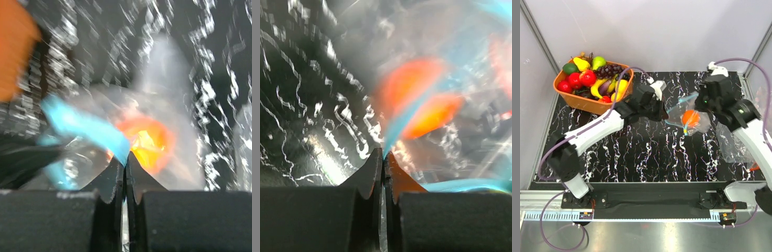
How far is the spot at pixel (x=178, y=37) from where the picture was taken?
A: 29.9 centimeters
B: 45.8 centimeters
B

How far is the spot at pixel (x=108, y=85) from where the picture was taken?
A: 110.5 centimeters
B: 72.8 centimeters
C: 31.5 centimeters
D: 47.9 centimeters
D

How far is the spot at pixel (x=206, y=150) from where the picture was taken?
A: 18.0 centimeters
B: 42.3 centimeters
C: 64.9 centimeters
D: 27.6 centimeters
B

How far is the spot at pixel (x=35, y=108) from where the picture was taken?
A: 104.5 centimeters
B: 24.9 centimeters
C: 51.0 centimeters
C

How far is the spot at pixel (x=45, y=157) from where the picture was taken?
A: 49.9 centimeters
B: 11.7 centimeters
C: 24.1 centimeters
C

